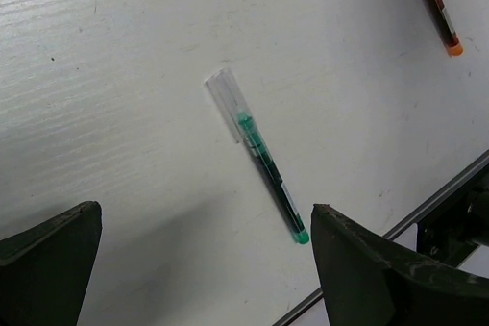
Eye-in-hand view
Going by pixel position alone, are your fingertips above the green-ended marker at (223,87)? No.
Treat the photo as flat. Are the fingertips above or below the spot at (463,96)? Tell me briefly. The fingertips appear below the spot at (463,96) in the photo.
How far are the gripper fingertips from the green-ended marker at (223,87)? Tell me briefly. The distance from the fingertips to the green-ended marker at (223,87) is 3.5 in.
